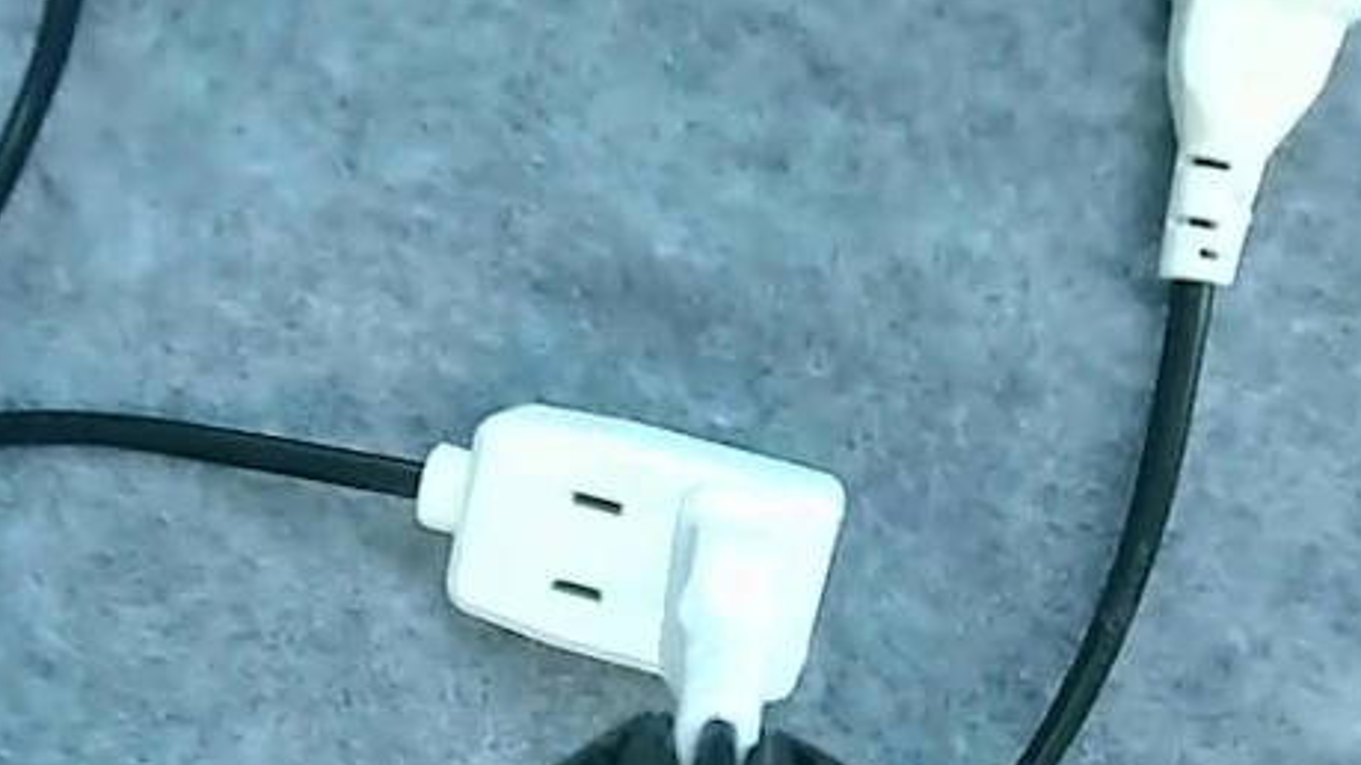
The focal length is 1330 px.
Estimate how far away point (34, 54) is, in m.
0.189
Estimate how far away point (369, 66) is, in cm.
18.6
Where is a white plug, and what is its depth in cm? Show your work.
Pixel: (1261, 19)
Edge pixels: (1172, 20), (1317, 94)
Apparent size = √((1317 - 1172)² + (94 - 20)²) = 163 px
True size ≈ 2.0 cm
Distance from the camera = focal length × true size / apparent size = 1330 × 2.0 / 163 = 16.3 cm
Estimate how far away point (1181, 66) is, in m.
0.166
